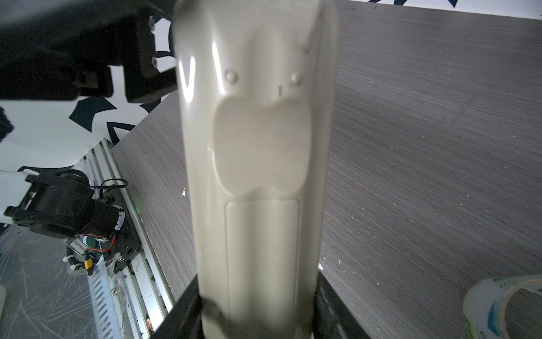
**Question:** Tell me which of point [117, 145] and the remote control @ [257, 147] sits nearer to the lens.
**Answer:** the remote control @ [257, 147]

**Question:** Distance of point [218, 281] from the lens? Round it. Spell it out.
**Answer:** three inches

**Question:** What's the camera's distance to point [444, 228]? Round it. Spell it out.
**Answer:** nine inches

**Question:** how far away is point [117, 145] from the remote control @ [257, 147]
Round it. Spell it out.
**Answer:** twenty-five inches

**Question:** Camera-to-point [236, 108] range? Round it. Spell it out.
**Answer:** two inches

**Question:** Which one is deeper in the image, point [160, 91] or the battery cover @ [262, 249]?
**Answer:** point [160, 91]

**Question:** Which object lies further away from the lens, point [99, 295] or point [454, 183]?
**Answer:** point [99, 295]

